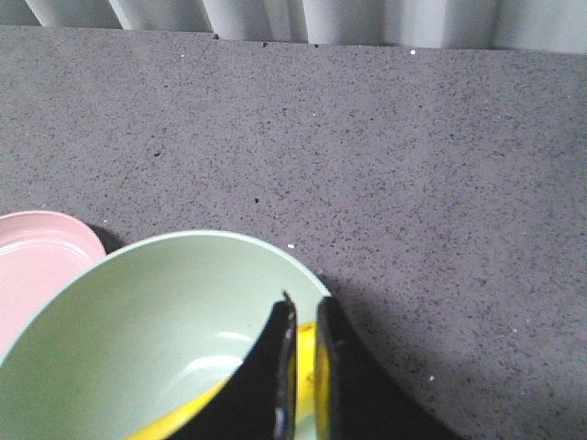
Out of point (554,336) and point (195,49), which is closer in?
The closer one is point (554,336).

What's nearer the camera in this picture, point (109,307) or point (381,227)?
Closer: point (109,307)

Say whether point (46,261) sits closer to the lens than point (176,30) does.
yep

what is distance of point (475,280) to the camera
12.9 inches.

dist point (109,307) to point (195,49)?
Approximately 14.7 inches.

